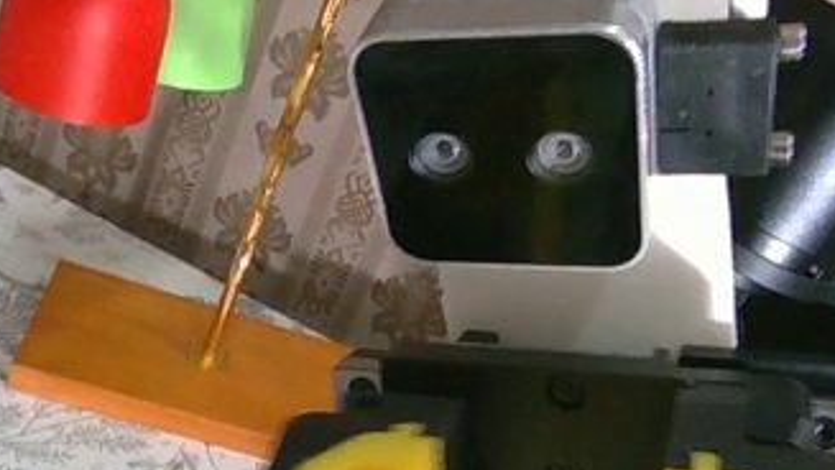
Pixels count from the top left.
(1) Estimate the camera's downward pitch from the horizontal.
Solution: ~23 deg.
